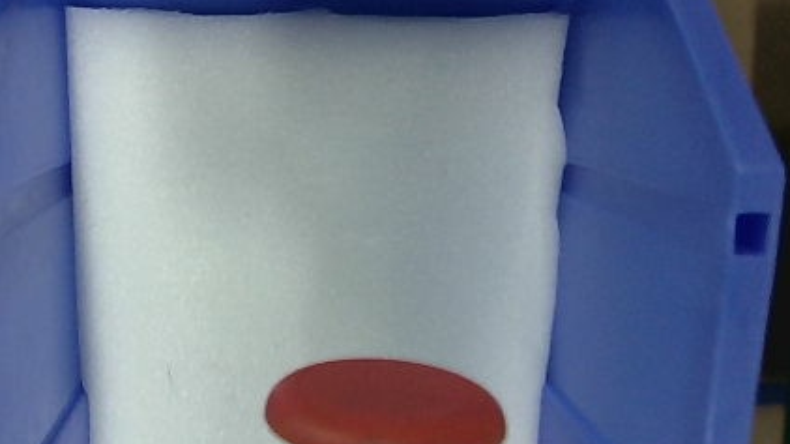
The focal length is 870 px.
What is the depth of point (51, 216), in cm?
27.6
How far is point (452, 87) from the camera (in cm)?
29.8
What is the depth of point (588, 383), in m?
0.286
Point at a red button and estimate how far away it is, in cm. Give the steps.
Location: (392, 422)
Endpoints: (266, 412), (504, 435)
Size in the image = sqrt((504 - 266)^2 + (435 - 412)^2) = 239 px
Physical size ≈ 4.1 cm
Distance from the camera = focal length * physical size / size in the image = 870 * 4.1 / 239 = 14.9 cm
